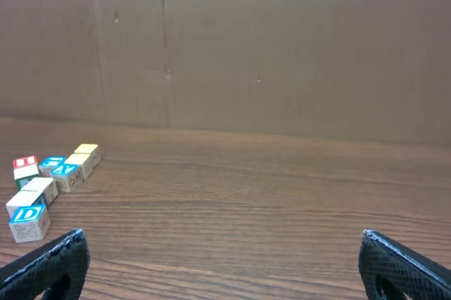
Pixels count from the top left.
Measured at the fingertips, my distance to the block @ 29,222 is 316 millimetres.
